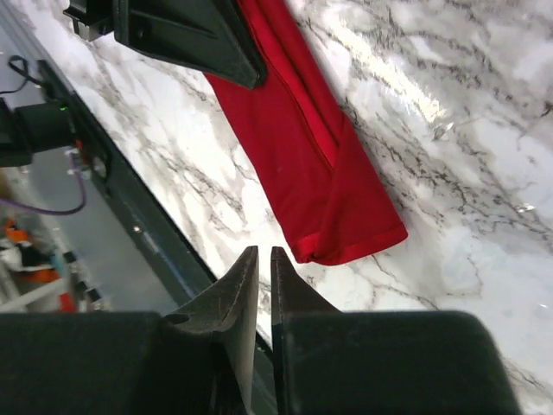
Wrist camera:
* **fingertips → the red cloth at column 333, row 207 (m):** 0.06
